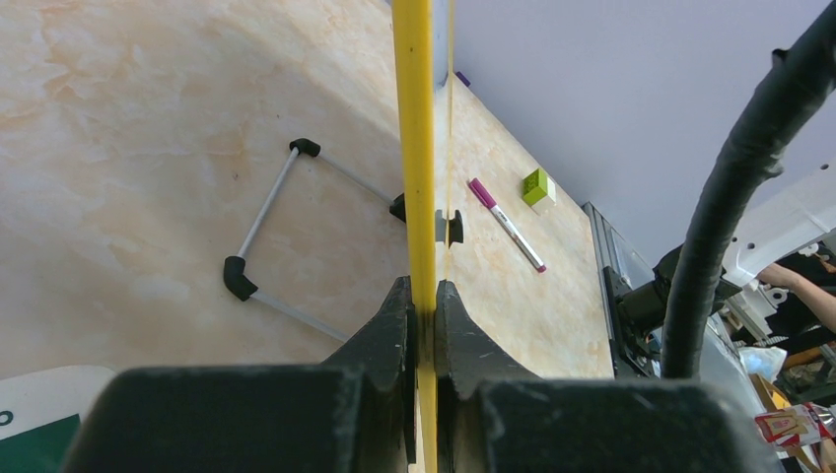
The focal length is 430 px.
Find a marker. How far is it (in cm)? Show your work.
Pixel: (474, 184)
Edges: (471, 180), (544, 271)
Apparent span = sqrt((544 - 471)^2 + (271 - 180)^2) = 117 px
Real span: about 14.4 cm
Distance from the camera = focal length * real span / apparent span = 430 * 14.4 / 117 = 52.9 cm
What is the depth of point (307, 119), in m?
0.37
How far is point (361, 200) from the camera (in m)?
0.36
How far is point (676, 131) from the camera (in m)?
0.78
